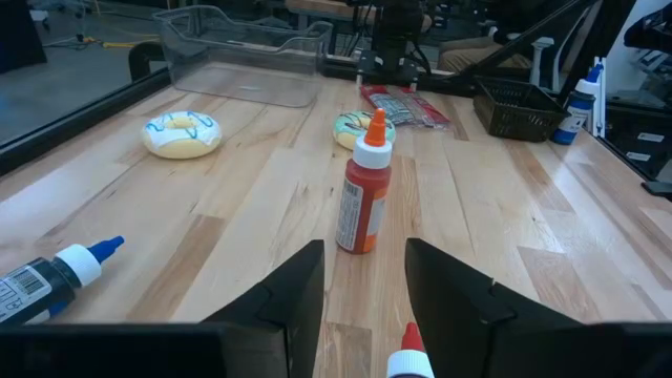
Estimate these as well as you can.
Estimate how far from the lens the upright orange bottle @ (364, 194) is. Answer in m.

0.251 m

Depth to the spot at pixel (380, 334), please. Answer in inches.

9.0 in

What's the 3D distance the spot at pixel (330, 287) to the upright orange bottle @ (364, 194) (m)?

0.074 m

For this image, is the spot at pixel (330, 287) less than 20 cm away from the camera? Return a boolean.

false

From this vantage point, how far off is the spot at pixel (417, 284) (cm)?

9.4 cm

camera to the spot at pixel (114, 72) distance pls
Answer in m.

3.129 m

